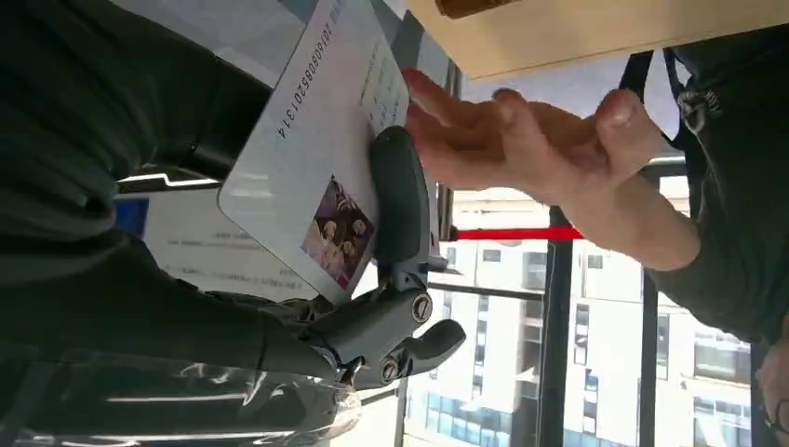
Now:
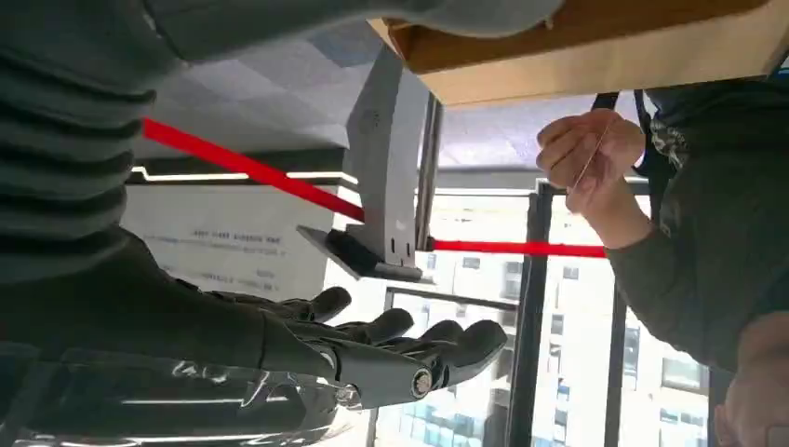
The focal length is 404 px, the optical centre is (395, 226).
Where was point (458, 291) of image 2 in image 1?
[481, 282]
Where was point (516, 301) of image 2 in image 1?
[541, 291]
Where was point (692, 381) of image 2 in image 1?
[727, 368]
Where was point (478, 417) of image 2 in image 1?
[505, 411]
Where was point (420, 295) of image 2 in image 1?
[442, 288]
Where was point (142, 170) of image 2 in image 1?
[164, 177]
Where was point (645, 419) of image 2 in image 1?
[680, 409]
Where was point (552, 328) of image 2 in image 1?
[577, 318]
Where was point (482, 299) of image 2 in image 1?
[506, 290]
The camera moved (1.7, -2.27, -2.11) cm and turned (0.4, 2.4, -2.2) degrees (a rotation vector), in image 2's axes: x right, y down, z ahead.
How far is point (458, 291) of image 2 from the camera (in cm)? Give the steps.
Same point in image 1: (481, 282)
Lens distortion: small
Without the rotation = (481, 282) rotated by (-0.4, -2.4, 2.2) degrees = (461, 287)
Shift in y = 287 − 291 = -4 px, too small to triangulate
Depth by eye ≈ 366.2 cm
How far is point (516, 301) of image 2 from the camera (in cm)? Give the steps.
Same point in image 1: (541, 291)
Lens distortion: small
Without the rotation = (541, 291) rotated by (-0.4, -2.4, 2.2) degrees = (520, 298)
Shift in x = 520 − 516 = 4 px, too small to triangulate
Depth by eye ≈ 339.9 cm
